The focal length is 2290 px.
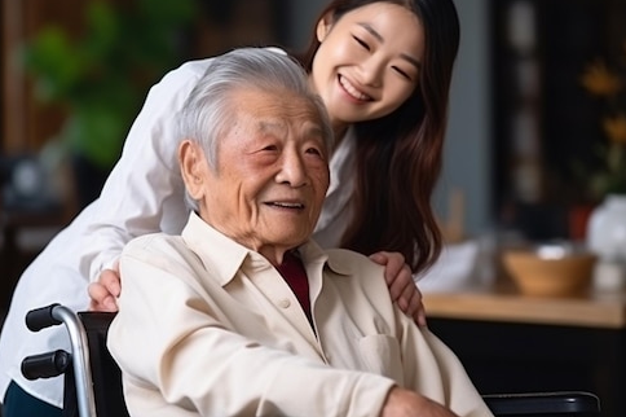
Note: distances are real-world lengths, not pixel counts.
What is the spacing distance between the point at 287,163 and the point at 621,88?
8519 mm

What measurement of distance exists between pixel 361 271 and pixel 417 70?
32cm

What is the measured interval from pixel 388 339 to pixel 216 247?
0.30 metres

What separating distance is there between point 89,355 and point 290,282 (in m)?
0.29

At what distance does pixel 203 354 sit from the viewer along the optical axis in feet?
9.09

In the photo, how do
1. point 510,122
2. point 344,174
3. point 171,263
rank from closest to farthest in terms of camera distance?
point 171,263
point 344,174
point 510,122

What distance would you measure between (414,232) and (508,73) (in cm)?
833

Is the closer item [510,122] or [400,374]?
[400,374]

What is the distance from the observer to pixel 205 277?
299 centimetres

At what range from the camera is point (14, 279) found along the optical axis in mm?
8447

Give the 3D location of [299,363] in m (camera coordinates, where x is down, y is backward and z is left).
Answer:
(0.18, -2.72, 0.02)

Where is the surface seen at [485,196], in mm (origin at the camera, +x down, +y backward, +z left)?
(-65, -12076, -913)

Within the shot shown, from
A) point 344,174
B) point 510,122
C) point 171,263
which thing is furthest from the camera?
point 510,122

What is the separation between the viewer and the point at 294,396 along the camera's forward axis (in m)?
2.68

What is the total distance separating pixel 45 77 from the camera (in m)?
12.7

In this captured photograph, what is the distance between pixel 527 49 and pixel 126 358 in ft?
29.9

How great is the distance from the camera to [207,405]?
109 inches

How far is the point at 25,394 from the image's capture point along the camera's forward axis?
11.1 feet

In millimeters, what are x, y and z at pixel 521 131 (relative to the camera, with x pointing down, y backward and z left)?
(-403, -11948, -1093)

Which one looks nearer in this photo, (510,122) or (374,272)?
(374,272)

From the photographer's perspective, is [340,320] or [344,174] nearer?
[340,320]

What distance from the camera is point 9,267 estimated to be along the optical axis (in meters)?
8.45

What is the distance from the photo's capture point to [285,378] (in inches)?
106
